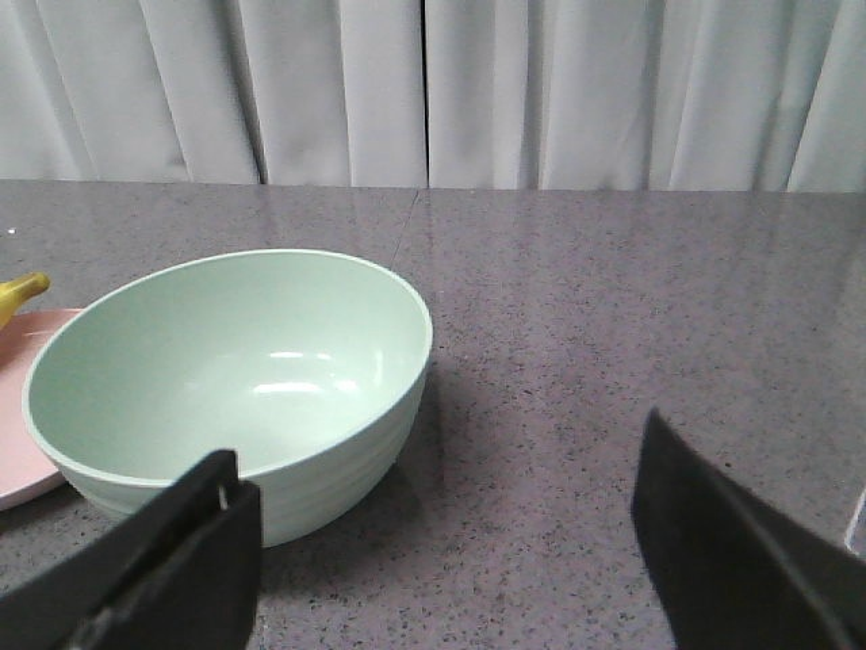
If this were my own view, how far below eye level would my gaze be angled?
33°
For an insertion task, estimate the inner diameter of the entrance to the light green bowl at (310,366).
7.5 inches
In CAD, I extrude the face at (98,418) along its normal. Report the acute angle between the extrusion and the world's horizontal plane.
25°
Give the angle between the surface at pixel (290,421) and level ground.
12°
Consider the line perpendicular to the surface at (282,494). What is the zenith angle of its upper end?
77°
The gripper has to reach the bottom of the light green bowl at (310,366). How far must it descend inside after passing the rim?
3.4 inches
